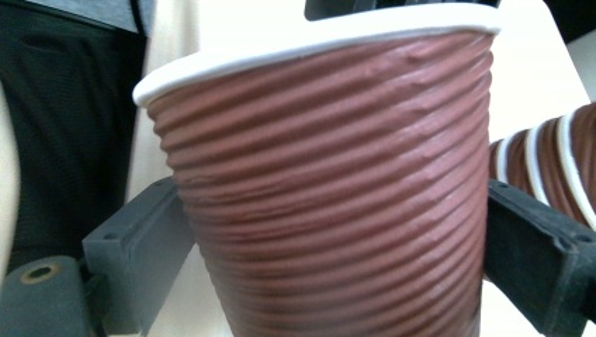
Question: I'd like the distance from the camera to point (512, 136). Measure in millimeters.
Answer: About 164 millimeters.

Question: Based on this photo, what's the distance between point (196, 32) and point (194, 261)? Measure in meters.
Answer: Looks like 0.156 meters.

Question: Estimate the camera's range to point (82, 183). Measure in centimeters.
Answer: 23.5 centimeters or so.

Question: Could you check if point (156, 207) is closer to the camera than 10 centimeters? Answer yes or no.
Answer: Yes

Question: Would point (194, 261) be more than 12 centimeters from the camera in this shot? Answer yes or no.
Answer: Yes

